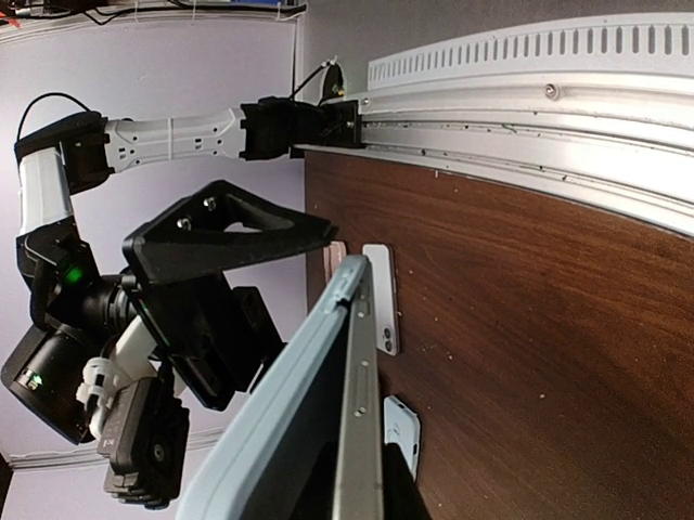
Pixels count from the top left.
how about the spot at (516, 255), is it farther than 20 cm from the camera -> yes
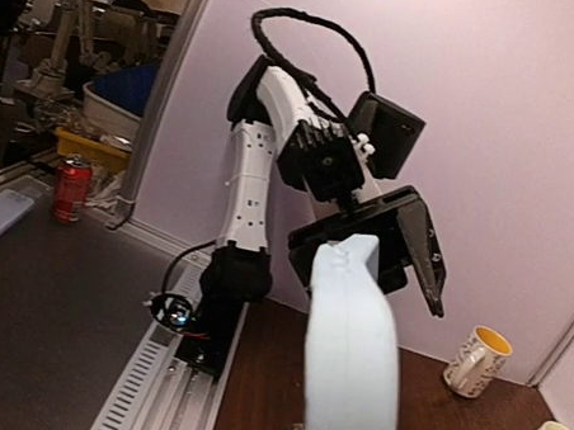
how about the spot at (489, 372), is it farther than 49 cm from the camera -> yes
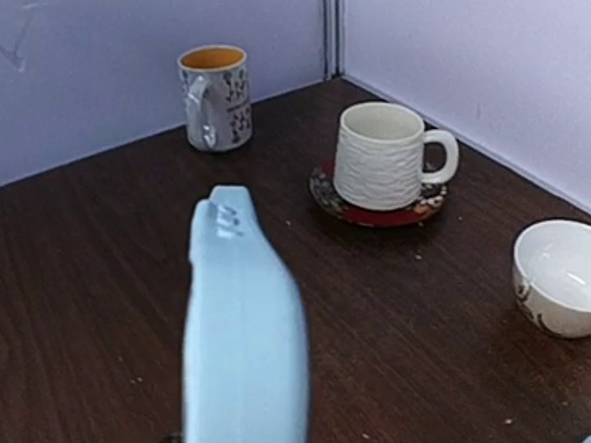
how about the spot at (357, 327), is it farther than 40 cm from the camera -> yes
